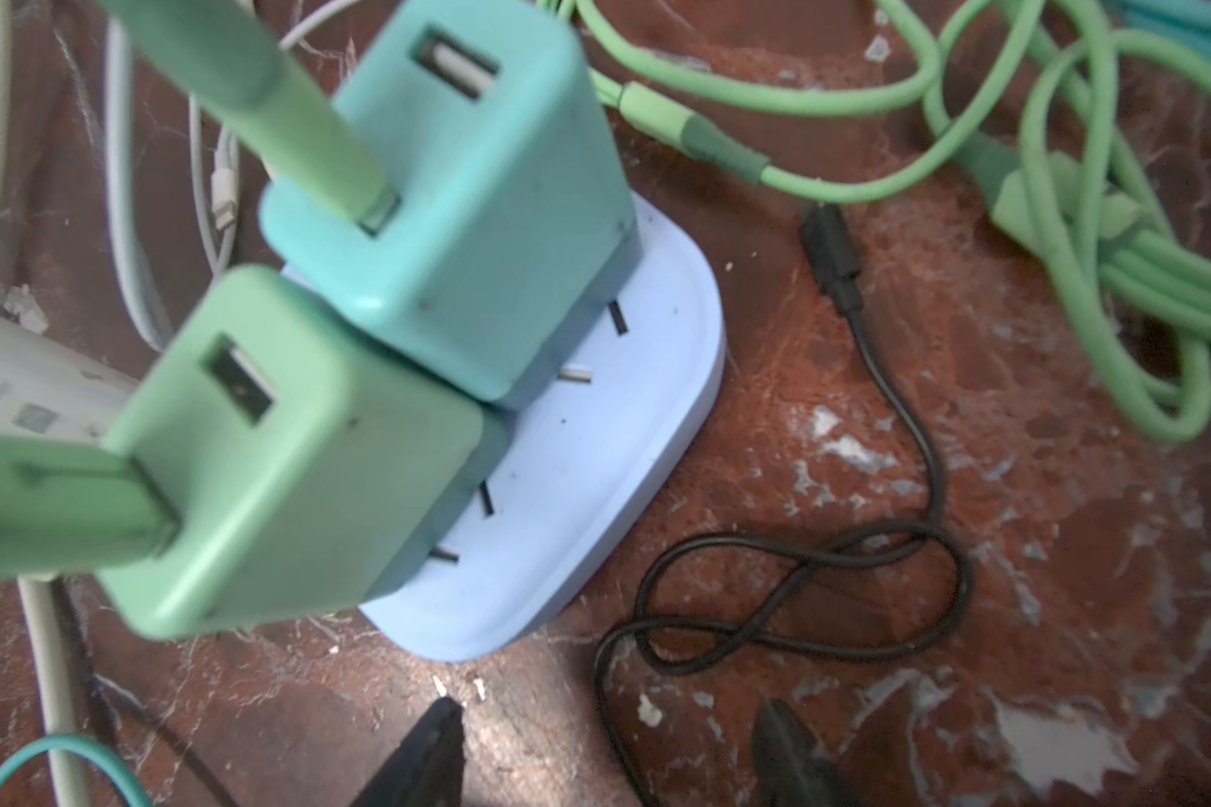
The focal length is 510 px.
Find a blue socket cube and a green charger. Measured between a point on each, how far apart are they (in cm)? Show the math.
Blue socket cube: pixel (600, 475), depth ≈ 9.4 cm
Green charger: pixel (288, 462), depth ≈ 5.7 cm
Offset in the image plane ≈ 3.5 cm
Depth offset = 9.4 - 5.7 = 3.7 cm
Total distance = √(offset in the image plane² + depth offset²) = √(3.5² + 3.7²) = 5.1 cm
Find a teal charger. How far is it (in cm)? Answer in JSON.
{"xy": [478, 210], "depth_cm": 5.7}
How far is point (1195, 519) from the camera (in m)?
0.10
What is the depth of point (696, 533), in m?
0.12
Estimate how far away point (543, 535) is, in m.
0.10
